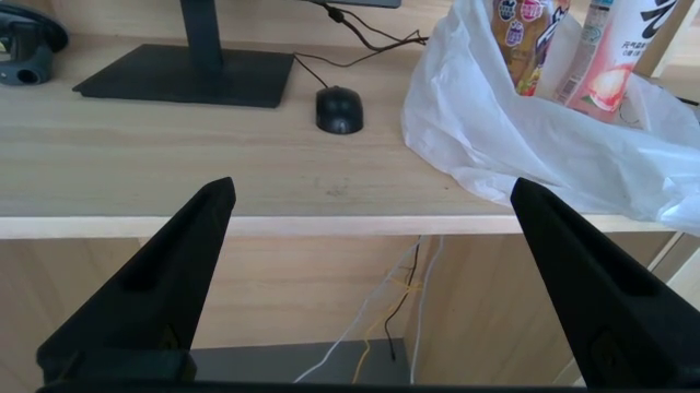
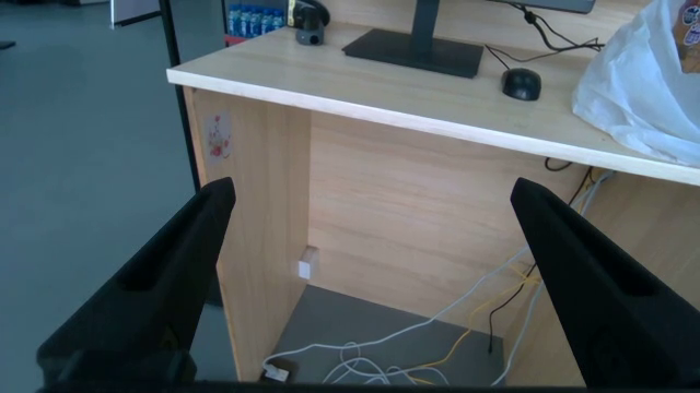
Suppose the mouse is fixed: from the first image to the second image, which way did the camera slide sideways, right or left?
Left.

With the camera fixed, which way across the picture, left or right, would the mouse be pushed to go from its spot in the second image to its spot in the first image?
Left.

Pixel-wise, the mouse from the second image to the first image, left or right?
Left.

